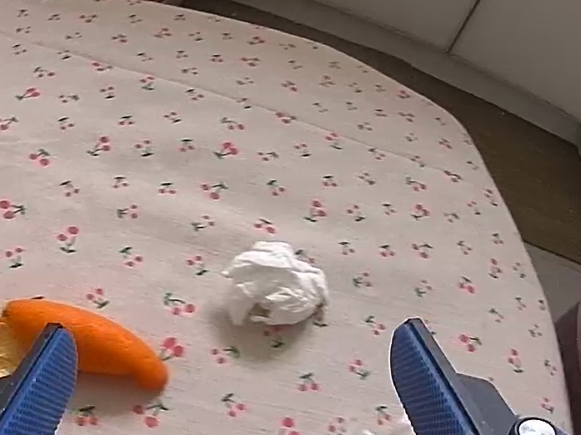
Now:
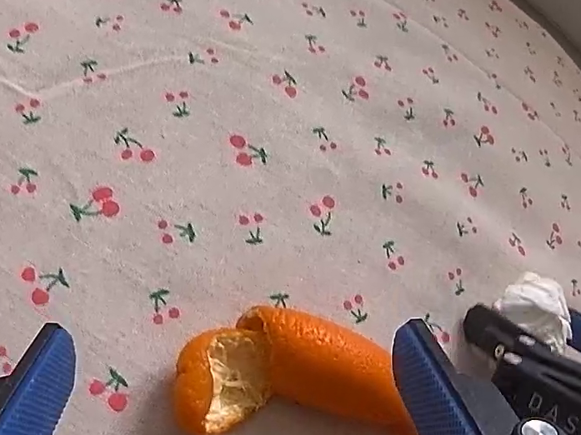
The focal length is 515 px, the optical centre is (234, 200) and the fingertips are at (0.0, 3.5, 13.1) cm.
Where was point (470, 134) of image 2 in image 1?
[210, 152]
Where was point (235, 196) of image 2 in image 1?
[2, 239]
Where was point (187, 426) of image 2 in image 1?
out of view
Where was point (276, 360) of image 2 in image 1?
[22, 335]
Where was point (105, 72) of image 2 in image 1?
out of view
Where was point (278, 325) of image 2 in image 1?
[19, 312]
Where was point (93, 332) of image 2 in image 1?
out of view
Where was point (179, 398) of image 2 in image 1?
out of view
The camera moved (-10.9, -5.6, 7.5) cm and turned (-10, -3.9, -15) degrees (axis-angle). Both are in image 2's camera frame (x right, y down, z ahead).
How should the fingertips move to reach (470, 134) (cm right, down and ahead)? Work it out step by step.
In image 1: (210, 152)
Lens distortion: too large to triangulate
Depth ≈ 26.6 cm
Right of the camera ≈ 13.2 cm
Down from the camera ≈ -3.7 cm
Offset = (right, down, depth) - fingertips = (13.2, -3.7, 26.6) - (0.0, 3.5, 13.1) = (13.2, -7.2, 13.5) cm
Would the fingertips close on that exact spot? no
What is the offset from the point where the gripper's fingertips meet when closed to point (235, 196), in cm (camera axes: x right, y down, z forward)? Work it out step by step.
In image 1: (2, 239)
Lens distortion: too large to triangulate
Depth ≈ 20.2 cm
Right of the camera = (x - centre x) × depth / focal length = (235 - 234) × 20.2 / 515 = 0.0 cm
Down from the camera = (y - centre y) × depth / focal length = (196 - 200) × 20.2 / 515 = -0.2 cm
Offset = (right, down, depth) - fingertips = (0.0, -0.2, 20.2) - (0.0, 3.5, 13.1) = (0.0, -3.7, 7.1) cm
Would the fingertips close on that exact spot? no
